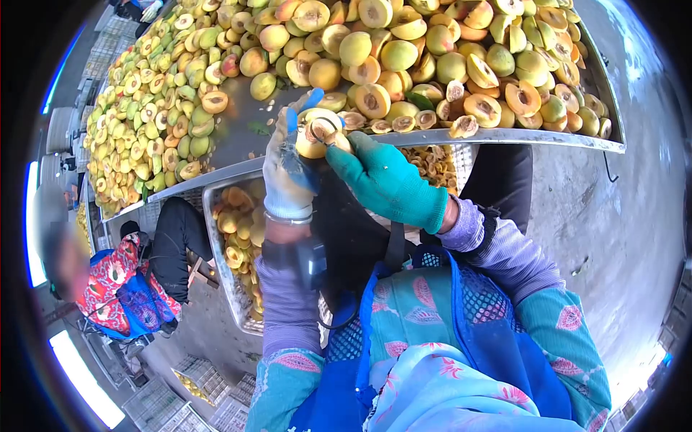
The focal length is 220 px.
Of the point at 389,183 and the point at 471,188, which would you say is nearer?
the point at 389,183

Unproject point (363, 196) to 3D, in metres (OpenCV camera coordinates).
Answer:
(0.000, -0.021, 0.217)

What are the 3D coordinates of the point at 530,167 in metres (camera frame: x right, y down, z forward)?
(0.342, -0.104, 0.350)

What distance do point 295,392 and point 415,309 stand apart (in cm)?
16.0

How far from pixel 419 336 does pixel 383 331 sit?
0.127 ft

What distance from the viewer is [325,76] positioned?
310mm

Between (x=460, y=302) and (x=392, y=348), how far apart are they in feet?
0.270

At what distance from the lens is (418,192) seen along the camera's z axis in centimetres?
21.0

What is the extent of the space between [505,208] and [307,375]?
42.5 cm

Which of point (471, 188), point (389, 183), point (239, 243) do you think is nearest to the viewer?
point (389, 183)

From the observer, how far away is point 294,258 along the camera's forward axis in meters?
0.259

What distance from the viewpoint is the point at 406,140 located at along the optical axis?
295mm

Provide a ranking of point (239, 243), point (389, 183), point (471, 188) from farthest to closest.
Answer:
point (239, 243)
point (471, 188)
point (389, 183)

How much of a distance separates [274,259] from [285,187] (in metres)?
0.104

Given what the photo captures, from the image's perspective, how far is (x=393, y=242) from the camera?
0.392 metres

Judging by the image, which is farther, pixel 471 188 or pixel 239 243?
pixel 239 243

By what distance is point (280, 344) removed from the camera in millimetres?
252

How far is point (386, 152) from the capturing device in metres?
0.215

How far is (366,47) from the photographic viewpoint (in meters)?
0.248

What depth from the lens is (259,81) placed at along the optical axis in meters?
0.338

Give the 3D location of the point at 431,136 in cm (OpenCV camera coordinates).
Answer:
(9.5, -11.5, 28.6)

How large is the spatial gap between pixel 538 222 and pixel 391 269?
28.94 inches
